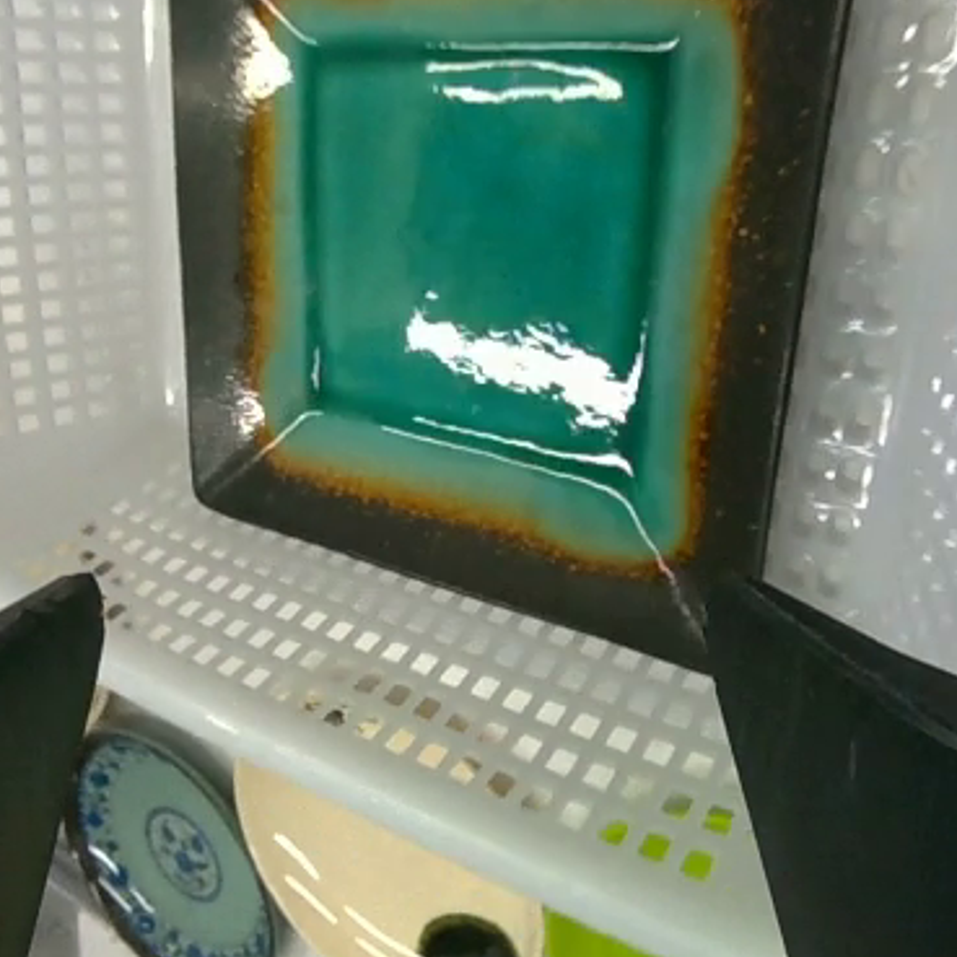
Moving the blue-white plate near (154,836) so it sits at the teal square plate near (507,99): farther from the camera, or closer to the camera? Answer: Closer
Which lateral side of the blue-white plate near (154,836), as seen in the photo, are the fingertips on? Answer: Right
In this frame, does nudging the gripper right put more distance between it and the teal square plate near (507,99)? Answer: No
